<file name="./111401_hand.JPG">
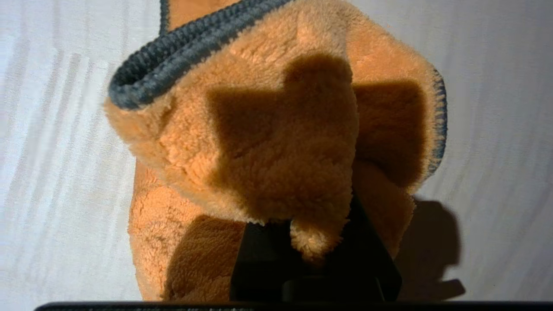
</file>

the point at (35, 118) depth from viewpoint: 0.153m
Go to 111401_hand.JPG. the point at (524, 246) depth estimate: 0.148m
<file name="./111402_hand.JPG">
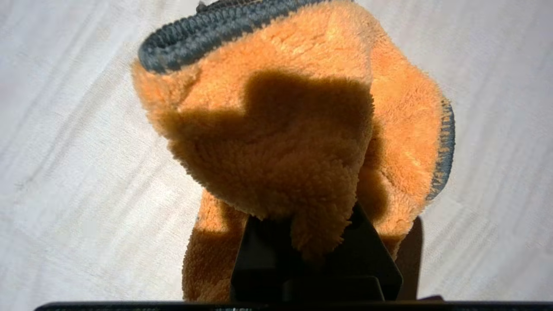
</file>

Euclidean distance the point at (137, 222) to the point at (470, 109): 0.194m
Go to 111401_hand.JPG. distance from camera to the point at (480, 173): 0.144m
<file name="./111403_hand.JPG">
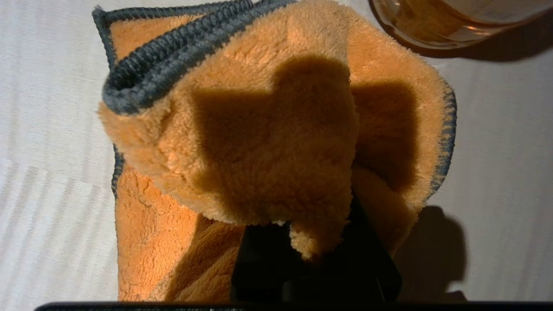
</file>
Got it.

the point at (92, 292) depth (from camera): 0.138m
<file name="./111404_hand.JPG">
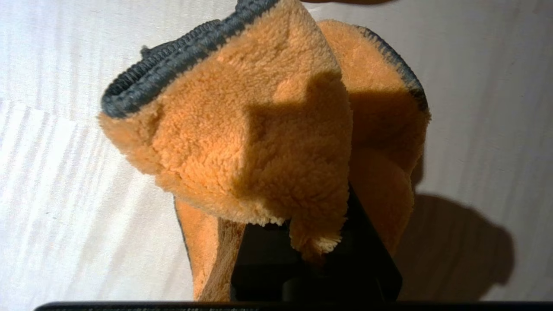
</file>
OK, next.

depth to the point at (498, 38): 0.152m
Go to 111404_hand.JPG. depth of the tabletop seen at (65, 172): 0.177m
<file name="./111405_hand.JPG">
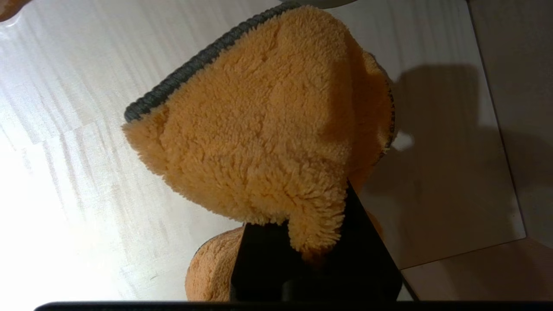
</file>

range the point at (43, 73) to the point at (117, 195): 0.125m
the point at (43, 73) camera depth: 0.247m
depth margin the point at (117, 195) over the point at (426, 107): 0.039m
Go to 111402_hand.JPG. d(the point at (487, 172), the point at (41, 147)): 0.249m
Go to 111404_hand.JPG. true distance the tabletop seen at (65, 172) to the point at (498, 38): 0.269m
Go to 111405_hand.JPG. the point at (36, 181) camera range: 0.261m
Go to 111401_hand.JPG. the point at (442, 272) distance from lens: 0.153m
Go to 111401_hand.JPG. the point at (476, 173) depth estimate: 0.144m
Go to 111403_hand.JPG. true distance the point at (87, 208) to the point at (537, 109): 0.217m
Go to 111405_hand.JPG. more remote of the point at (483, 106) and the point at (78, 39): The point at (78, 39)
